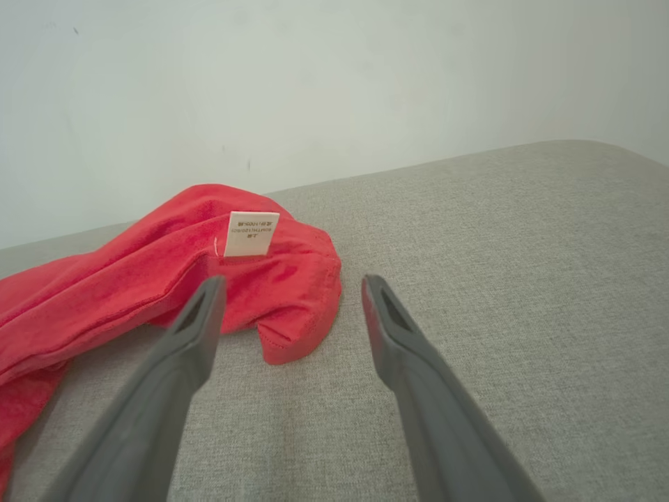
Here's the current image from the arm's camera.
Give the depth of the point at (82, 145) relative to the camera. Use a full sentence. In this image, the depth of the point at (82, 145) is roughly 0.55 meters.
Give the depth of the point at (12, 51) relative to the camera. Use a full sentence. In this image, the depth of the point at (12, 51) is roughly 0.48 meters.
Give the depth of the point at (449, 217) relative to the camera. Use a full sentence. In this image, the depth of the point at (449, 217) is roughly 0.30 meters.
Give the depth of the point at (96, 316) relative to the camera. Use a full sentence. In this image, the depth of the point at (96, 316) is roughly 0.18 meters.
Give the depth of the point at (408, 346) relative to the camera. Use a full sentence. In this image, the depth of the point at (408, 346) is roughly 0.08 meters.
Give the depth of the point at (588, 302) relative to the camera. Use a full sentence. In this image, the depth of the point at (588, 302) is roughly 0.20 meters.
